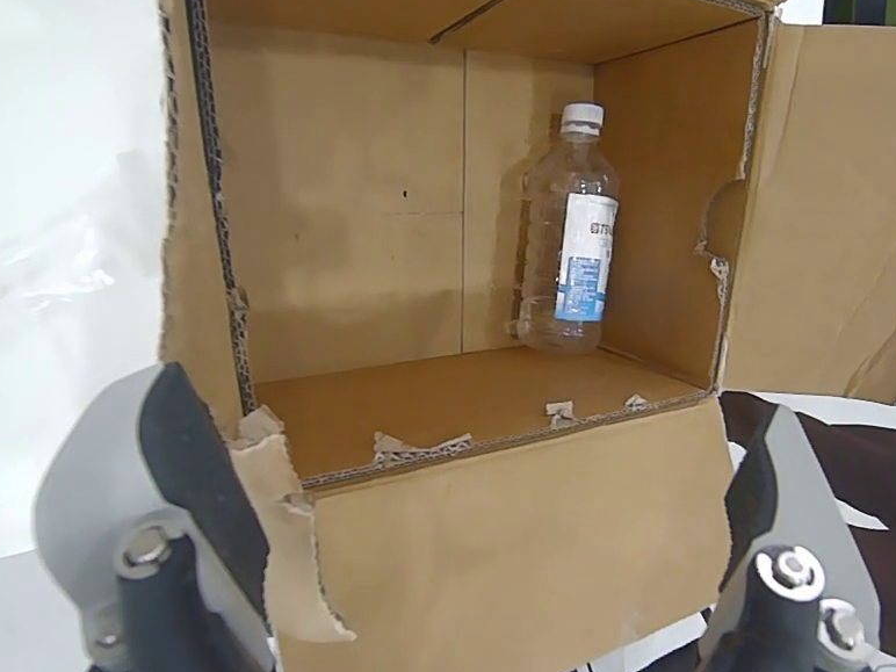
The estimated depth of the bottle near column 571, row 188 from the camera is 39 centimeters.
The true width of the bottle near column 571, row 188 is 6 centimeters.
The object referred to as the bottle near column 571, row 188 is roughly 18 centimeters long.
